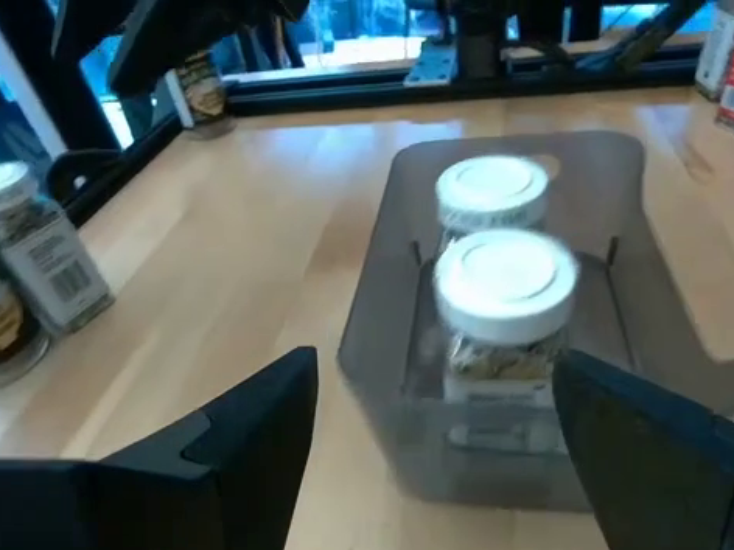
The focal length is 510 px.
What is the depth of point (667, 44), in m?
0.585
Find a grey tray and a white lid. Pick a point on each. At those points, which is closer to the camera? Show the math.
Grey tray: pixel (632, 328), depth ~ 27.4 cm
White lid: pixel (507, 269), depth ~ 16.3 cm
Depths: 16.3 < 27.4
Closer: white lid
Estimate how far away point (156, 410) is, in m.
0.282
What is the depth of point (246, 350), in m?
0.310
